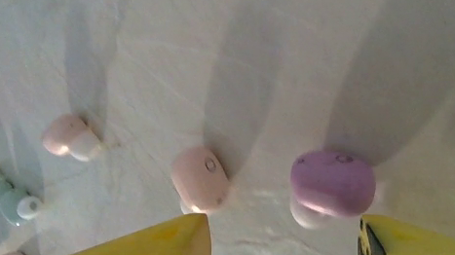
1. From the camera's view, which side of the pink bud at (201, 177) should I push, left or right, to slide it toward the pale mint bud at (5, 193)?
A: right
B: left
A
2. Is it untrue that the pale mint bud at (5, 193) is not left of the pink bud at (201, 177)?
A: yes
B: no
A
